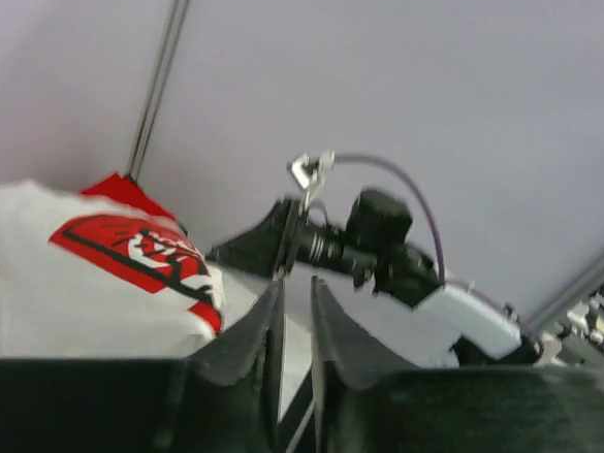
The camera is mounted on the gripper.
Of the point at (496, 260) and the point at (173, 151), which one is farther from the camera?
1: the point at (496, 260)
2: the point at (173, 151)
2
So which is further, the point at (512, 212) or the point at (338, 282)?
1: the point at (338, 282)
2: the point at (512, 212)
1
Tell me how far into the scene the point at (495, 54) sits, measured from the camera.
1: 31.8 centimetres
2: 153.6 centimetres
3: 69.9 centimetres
3
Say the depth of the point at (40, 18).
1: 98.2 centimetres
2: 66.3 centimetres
2
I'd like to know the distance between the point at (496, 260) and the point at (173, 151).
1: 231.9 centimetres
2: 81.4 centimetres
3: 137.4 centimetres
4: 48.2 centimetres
2
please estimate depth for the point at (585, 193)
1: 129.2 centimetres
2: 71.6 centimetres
2
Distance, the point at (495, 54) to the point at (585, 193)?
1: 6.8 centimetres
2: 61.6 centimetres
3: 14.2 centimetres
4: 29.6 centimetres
4
